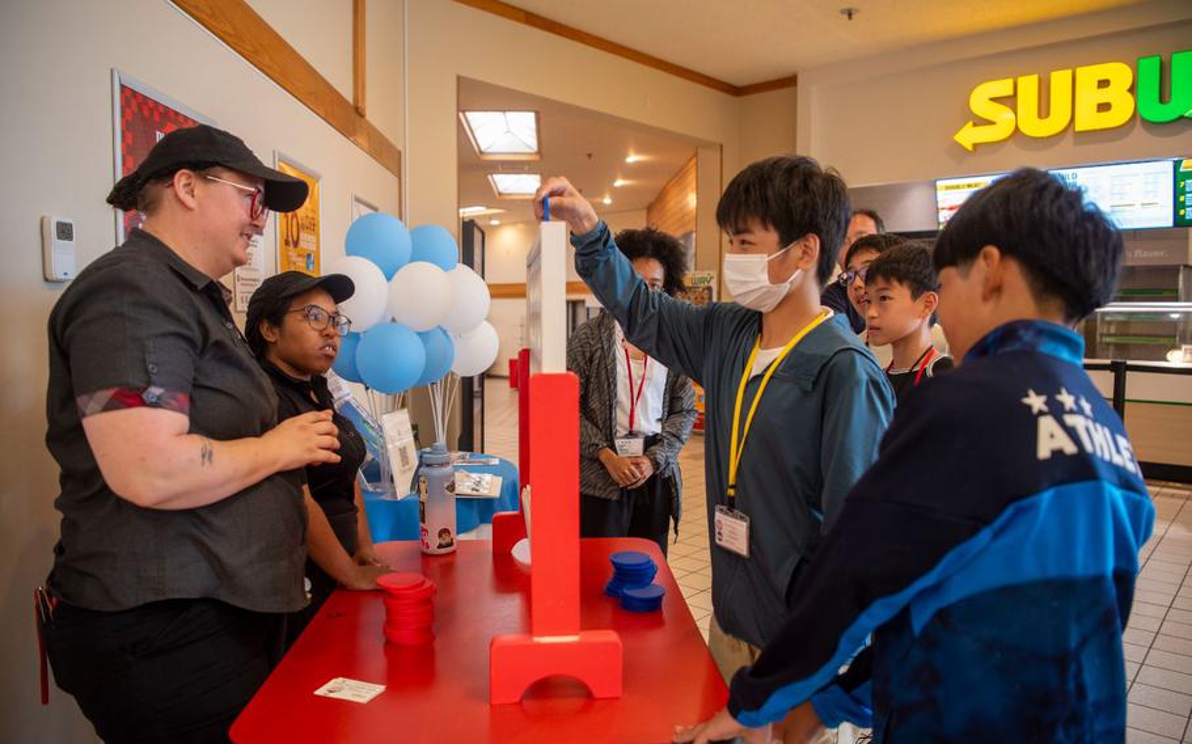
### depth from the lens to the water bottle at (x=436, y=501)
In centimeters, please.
176.9 centimeters

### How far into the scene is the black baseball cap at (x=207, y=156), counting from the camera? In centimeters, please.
141.0 centimeters

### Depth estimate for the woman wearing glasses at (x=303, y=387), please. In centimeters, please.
197.8 centimeters

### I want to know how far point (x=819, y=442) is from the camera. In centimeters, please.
139.3 centimeters

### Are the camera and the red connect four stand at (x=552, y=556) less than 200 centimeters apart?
Yep

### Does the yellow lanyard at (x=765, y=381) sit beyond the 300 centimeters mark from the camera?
Nope

